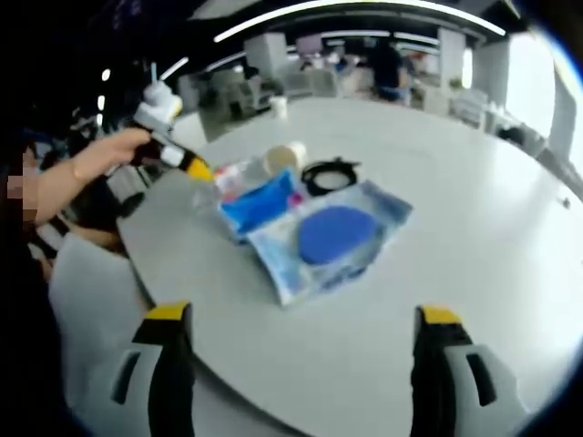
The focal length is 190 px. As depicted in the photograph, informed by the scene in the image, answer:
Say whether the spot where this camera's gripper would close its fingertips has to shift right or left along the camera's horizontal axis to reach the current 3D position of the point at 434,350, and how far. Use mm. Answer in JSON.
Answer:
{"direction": "right", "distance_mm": 46}

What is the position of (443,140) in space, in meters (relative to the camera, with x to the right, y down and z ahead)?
(0.463, -0.262, 0.457)

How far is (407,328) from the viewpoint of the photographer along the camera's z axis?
158mm

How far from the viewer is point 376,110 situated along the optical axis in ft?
2.263

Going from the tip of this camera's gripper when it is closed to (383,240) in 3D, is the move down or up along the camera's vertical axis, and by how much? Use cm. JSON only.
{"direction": "up", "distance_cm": 3.1}

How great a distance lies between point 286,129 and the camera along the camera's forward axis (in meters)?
0.588

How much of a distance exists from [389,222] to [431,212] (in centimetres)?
9.4

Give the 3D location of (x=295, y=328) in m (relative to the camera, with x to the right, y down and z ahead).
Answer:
(-0.004, 0.111, 0.180)

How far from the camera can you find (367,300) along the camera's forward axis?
0.190 m

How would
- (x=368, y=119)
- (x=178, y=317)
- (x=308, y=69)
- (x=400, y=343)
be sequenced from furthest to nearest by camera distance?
(x=308, y=69)
(x=368, y=119)
(x=400, y=343)
(x=178, y=317)

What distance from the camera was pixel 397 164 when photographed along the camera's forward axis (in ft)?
1.214

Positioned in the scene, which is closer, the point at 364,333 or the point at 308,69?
the point at 364,333

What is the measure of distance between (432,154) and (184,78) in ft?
18.451

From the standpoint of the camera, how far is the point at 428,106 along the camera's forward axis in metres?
1.989

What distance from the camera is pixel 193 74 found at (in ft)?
10.959

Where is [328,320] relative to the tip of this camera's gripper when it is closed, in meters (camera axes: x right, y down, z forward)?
(0.019, 0.047, 0.055)

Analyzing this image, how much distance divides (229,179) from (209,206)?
6.6 centimetres

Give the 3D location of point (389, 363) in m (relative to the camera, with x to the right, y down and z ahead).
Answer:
(0.088, 0.139, 0.137)

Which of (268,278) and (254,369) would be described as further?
(268,278)

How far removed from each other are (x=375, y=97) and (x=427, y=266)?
7.691 feet

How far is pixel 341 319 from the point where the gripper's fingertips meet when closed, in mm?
77

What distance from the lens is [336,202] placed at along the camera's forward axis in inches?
11.23

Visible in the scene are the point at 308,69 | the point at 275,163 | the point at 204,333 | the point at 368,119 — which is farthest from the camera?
the point at 308,69

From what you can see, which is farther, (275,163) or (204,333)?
(275,163)

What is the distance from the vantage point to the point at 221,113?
155.35 inches

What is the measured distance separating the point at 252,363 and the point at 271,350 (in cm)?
2.6

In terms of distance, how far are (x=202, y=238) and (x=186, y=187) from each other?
0.708 feet
